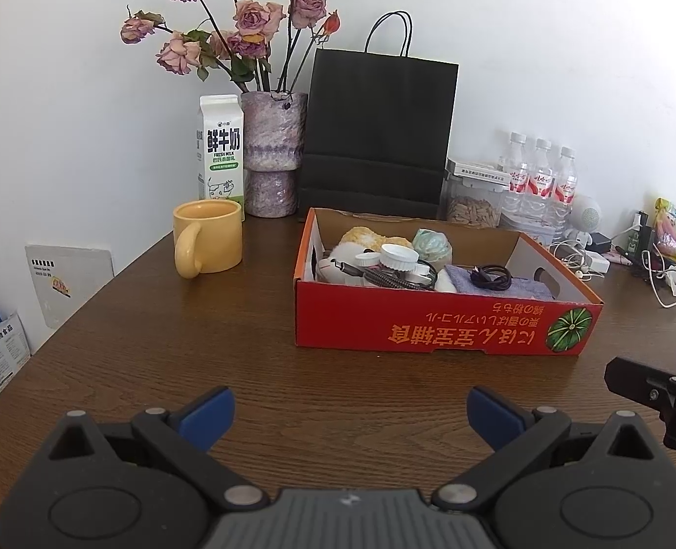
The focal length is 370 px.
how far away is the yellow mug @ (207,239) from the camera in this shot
Around 439 mm
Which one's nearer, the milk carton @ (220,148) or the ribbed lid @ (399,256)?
The ribbed lid
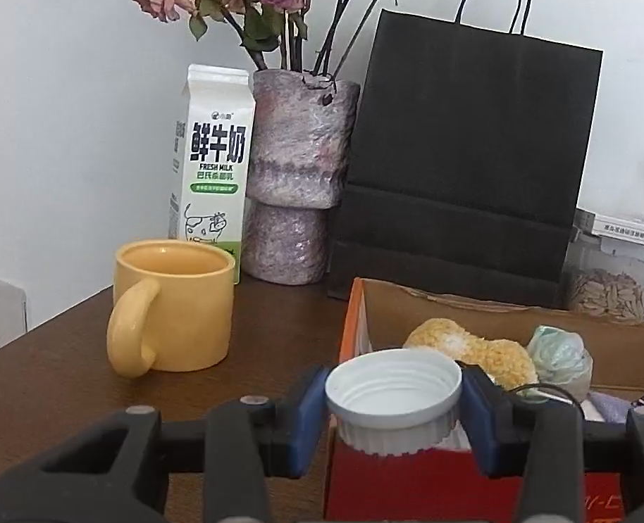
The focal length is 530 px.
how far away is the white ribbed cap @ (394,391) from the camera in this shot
Around 132 mm
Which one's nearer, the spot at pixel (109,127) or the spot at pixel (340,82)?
The spot at pixel (340,82)
